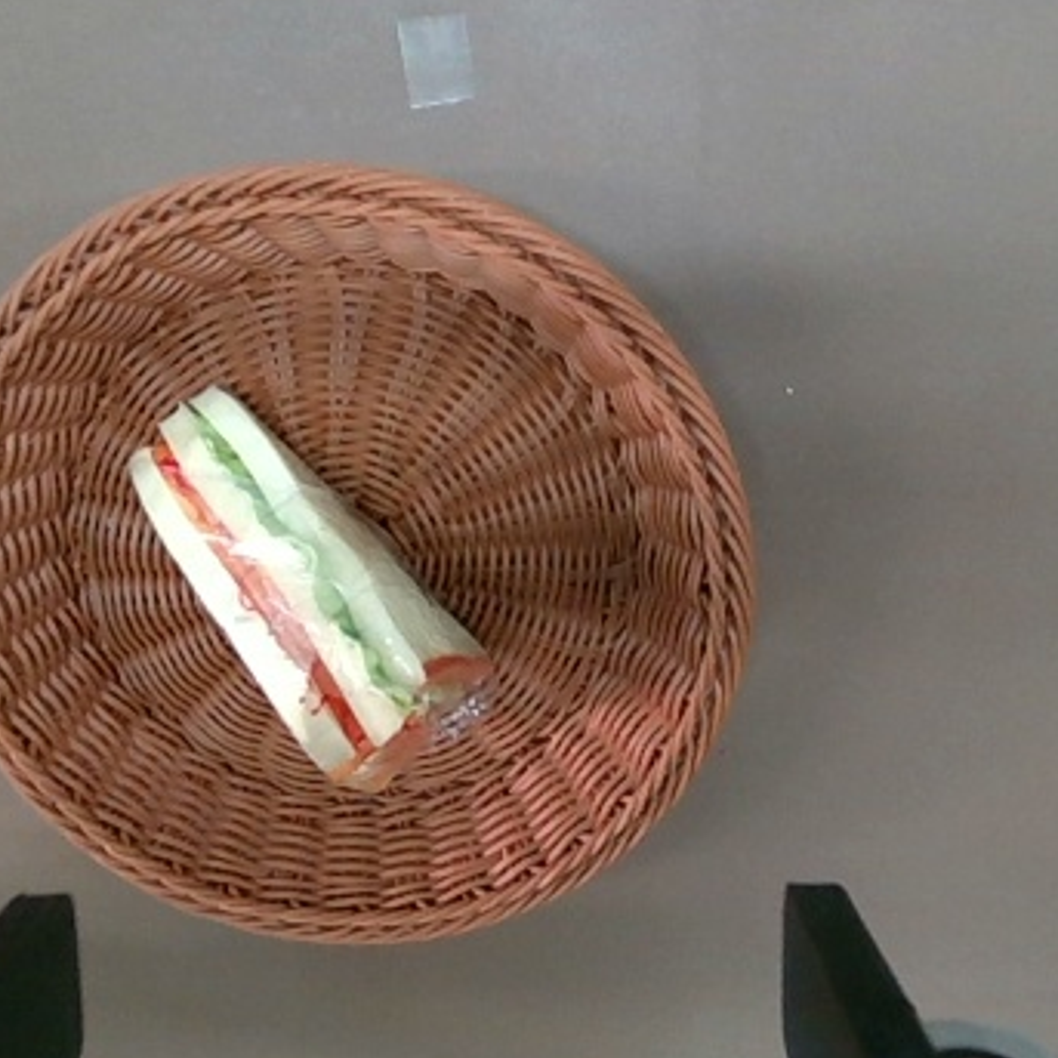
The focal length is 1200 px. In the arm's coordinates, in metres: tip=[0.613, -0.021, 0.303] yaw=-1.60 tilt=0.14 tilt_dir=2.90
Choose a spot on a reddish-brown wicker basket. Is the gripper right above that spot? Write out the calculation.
Reddish-brown wicker basket: at (566, 387)
Spot straight below the gripper: (496, 375)
Offset right in the picture ≈ 0.025 m
Offset up in the picture ≈ -0.005 m
Picture right, in the arm's axes = (cos(yaw), sin(yaw)) = (cos(-1.60), sin(-1.60)) = (-0.029, -1.000)
Picture up, in the arm's axes = (-sin(yaw), cos(yaw)) = (1.000, -0.029)
Move = offset right × picture right + offset up × picture up = 0.025 × (-0.029, -1.000) + (-0.005) × (1.000, -0.029) = (-0.006, -0.025) m
New position = tip + move = (0.613, -0.021) + (-0.006, -0.025) = (0.607, -0.046) m
Length of the move = √((-0.006)² + (-0.025)²) = 0.026 m
Lined up (within 0.02 m)? 0.026 ≥ 0.02, so no
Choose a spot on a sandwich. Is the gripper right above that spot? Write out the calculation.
Sandwich: at (309, 587)
Spot straight below the gripper: (496, 375)
Offset right in the picture ≈ -0.057 m
Offset up in the picture ≈ -0.049 m
Picture right, in the arm's axes = (cos(yaw), sin(yaw)) = (cos(-1.60), sin(-1.60)) = (-0.029, -1.000)
Picture up, in the arm's axes = (-sin(yaw), cos(yaw)) = (1.000, -0.029)
Move = offset right × picture right + offset up × picture up = -0.057 × (-0.029, -1.000) + (-0.049) × (1.000, -0.029) = (-0.047, 0.058) m
New position = tip + move = (0.613, -0.021) + (-0.047, 0.058) = (0.566, 0.037) m
Length of the move = √((-0.047)² + 0.058²) = 0.075 m
Lined up (within 0.02 m)? 0.075 ≥ 0.02, so no
